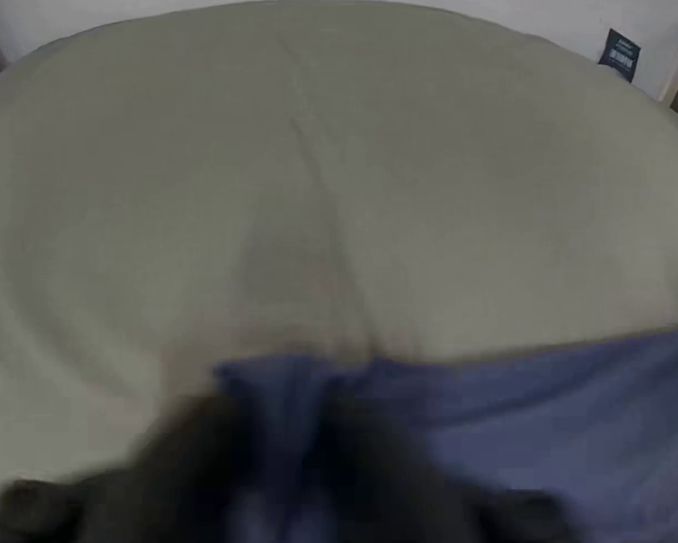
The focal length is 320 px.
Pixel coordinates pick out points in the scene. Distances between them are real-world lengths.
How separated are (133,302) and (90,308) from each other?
0.087ft

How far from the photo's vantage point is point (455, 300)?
0.480 ft

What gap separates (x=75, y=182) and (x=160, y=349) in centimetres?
15.6

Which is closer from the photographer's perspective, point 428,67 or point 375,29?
point 428,67

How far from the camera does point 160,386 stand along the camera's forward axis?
0.11m

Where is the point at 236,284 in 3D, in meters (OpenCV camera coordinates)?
(-0.047, 0.006, 0.139)

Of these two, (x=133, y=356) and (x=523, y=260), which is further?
(x=523, y=260)

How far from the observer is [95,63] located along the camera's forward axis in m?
0.29

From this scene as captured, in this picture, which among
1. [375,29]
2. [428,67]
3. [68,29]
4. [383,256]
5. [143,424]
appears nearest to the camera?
[143,424]

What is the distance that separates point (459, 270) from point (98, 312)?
0.18 m

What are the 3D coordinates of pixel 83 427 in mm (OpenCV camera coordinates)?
(-107, 71, 95)

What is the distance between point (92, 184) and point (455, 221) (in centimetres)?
23.6

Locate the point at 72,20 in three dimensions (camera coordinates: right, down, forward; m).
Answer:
(-0.665, -0.668, 0.428)

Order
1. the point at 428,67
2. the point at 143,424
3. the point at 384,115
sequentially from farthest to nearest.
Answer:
the point at 428,67 > the point at 384,115 > the point at 143,424

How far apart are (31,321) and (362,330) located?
0.575 feet

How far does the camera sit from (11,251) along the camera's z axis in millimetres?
131

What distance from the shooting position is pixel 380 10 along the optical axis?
1.451ft

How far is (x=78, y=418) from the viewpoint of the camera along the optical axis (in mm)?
96

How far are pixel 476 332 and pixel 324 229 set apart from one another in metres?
0.09

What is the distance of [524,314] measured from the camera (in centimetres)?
14.6

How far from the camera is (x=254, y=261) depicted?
0.479ft

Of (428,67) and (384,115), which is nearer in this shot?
(384,115)

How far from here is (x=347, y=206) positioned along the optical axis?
6.64 inches
